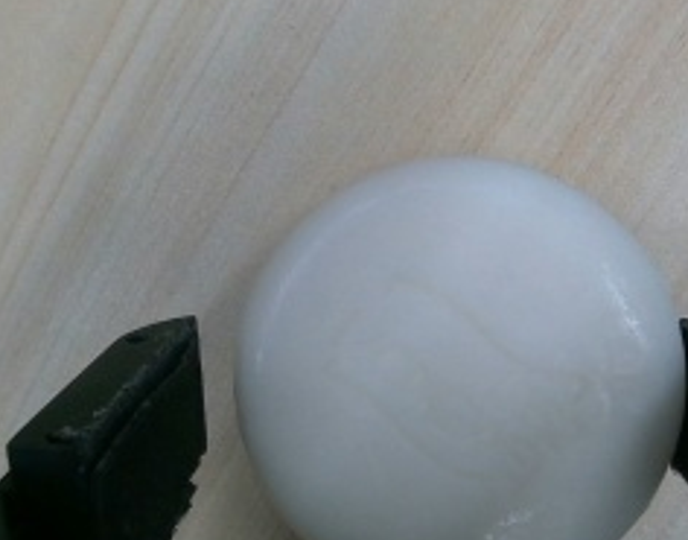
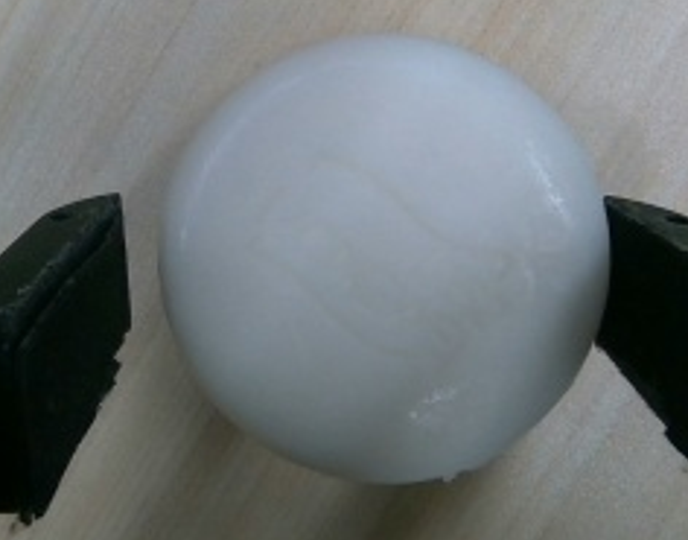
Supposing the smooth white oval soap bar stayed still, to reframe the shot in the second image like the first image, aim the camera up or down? up
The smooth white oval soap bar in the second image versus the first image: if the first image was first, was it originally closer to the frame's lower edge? yes
